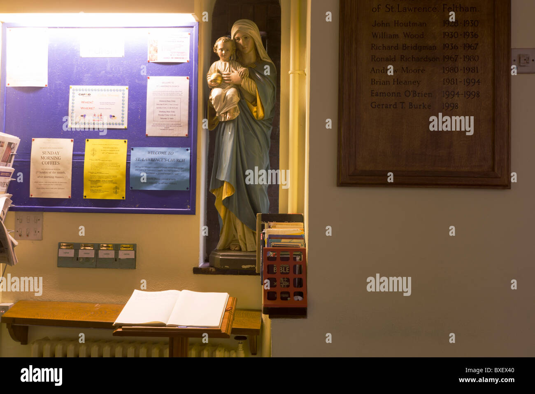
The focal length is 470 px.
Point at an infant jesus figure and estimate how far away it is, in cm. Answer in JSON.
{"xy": [220, 87], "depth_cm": 257.3}
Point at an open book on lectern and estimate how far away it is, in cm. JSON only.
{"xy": [173, 309], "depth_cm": 193.5}
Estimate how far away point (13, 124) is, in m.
2.702
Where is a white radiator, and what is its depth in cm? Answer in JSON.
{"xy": [118, 349], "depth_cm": 255.7}
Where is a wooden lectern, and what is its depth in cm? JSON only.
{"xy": [182, 332], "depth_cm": 182.5}
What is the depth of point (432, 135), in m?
1.738
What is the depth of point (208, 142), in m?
2.692
